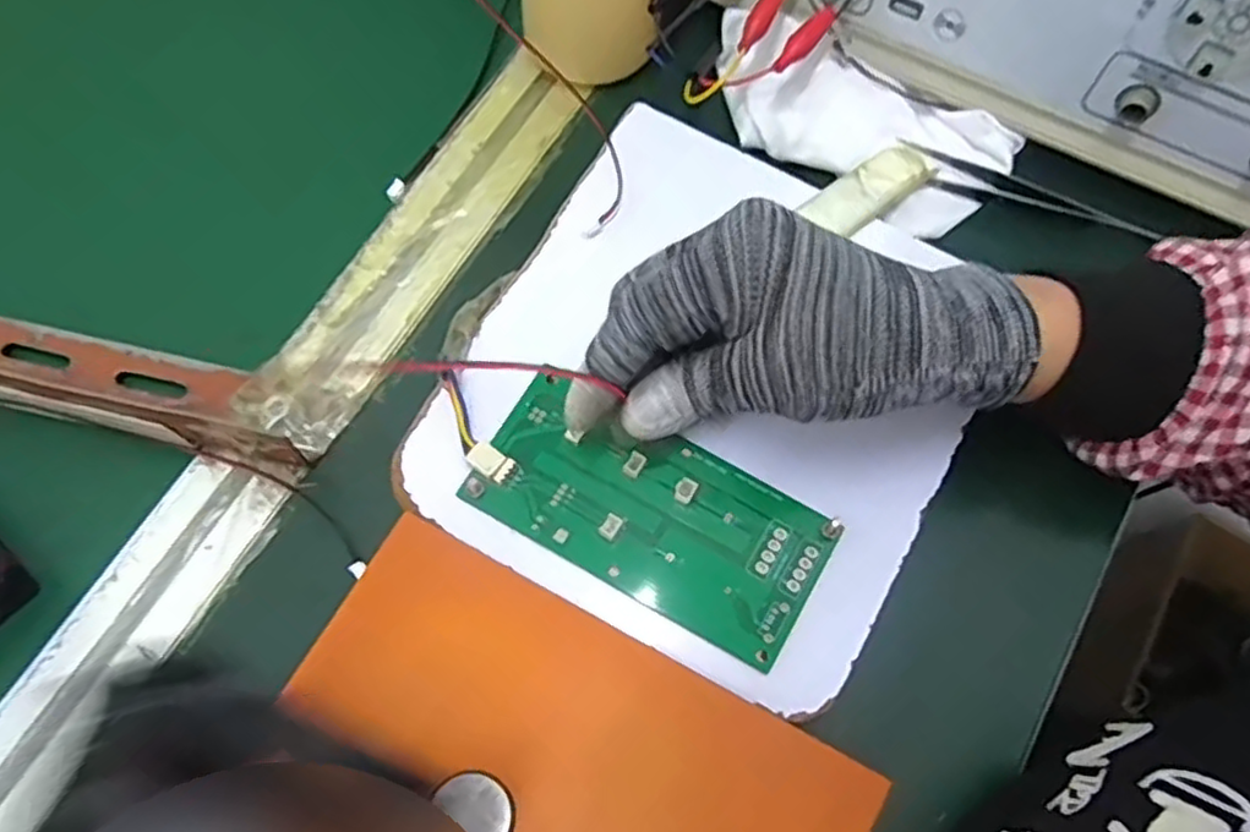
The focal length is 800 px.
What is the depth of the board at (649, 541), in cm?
30.4
